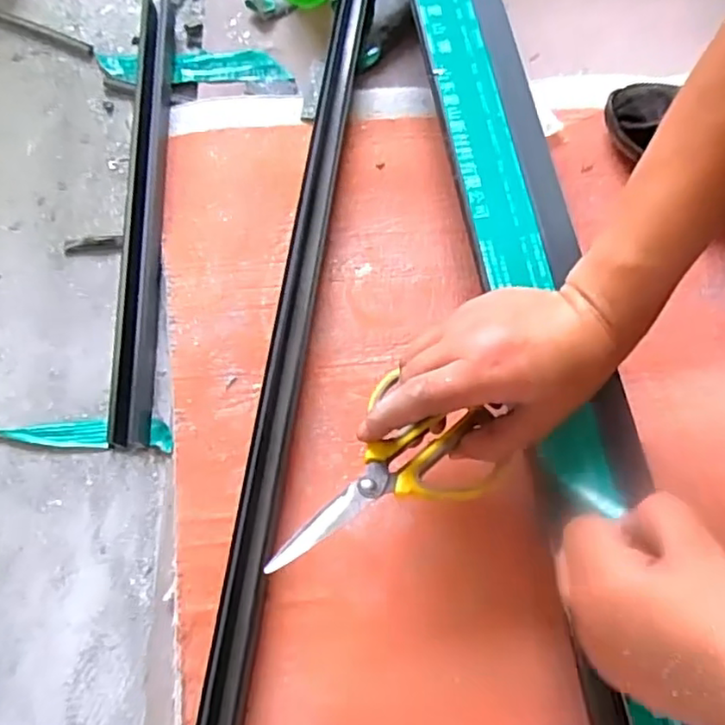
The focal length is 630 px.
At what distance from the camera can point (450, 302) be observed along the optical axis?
471mm

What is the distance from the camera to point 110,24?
22.00 inches

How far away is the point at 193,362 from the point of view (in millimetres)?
445

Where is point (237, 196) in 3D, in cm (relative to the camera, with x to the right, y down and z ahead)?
(-9.8, -13.0, 49.1)

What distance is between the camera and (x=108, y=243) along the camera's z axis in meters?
0.484

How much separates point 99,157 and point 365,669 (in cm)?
43.6

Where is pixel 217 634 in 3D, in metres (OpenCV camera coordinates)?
(-0.090, 0.168, 0.393)

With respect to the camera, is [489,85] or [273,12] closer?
[489,85]

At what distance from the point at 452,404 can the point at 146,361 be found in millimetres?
241

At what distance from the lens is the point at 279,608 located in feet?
1.301

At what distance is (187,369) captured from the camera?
444 millimetres

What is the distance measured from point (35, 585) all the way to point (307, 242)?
30.0 centimetres

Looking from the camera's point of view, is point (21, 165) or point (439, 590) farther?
point (21, 165)

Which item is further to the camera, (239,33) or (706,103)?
(239,33)

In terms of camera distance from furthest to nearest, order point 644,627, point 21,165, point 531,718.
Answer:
1. point 21,165
2. point 531,718
3. point 644,627

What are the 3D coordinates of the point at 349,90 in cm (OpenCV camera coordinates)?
(-1.1, -22.9, 52.6)

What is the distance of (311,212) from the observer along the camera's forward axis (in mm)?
491

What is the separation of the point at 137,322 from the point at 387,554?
9.68 inches

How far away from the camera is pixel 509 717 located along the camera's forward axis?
1.241 feet

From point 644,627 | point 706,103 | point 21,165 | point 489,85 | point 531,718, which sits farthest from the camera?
point 21,165

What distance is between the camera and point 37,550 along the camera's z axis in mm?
417

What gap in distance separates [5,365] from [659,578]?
1.423ft

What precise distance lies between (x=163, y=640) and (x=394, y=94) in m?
0.446
